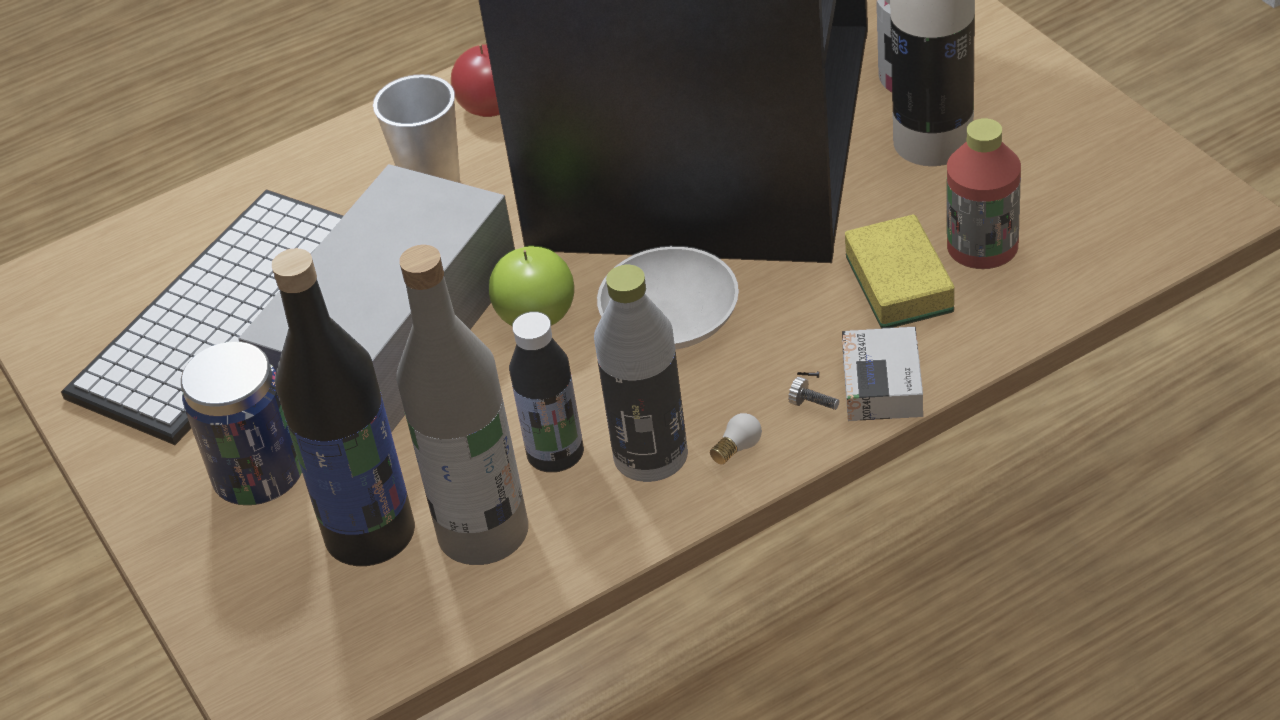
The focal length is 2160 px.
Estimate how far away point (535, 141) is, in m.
1.913
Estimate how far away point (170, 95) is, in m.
3.400
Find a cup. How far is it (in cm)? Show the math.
Position in the image: (420, 125)
Edge pixels: (412, 76), (419, 171)
Apparent size = sqrt((419 - 412)^2 + (171 - 76)^2) = 95 px
Physical size: about 9.3 cm
Distance = focal length * physical size / apparent size = 2160 * 9.3 / 95 = 211.5 cm
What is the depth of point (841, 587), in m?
2.573
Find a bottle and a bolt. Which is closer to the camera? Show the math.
Bottle: pixel (338, 425), depth: about 164.3 cm
Bolt: pixel (805, 393), depth: about 182.5 cm
Compare the depths: 164.3 < 182.5
Closer: bottle
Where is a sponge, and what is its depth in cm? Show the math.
Position in the image: (899, 272)
Edge pixels: (862, 290), (936, 253)
Apparent size = sqrt((936 - 862)^2 + (290 - 253)^2) = 83 px
Physical size: about 7.5 cm
Distance = focal length * physical size / apparent size = 2160 * 7.5 / 83 = 195.2 cm
